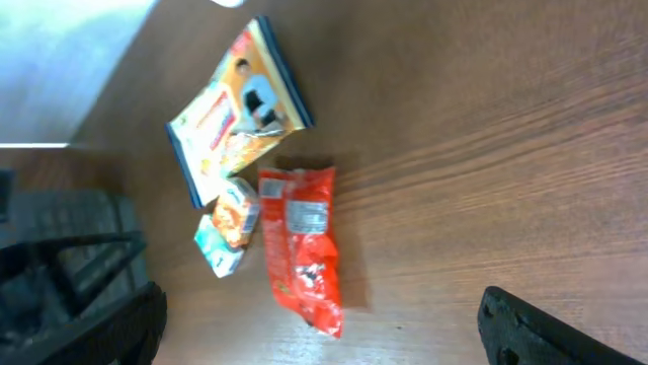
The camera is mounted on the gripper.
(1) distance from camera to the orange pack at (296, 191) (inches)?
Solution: 12.9 in.
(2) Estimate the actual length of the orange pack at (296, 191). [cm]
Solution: 16.3 cm.
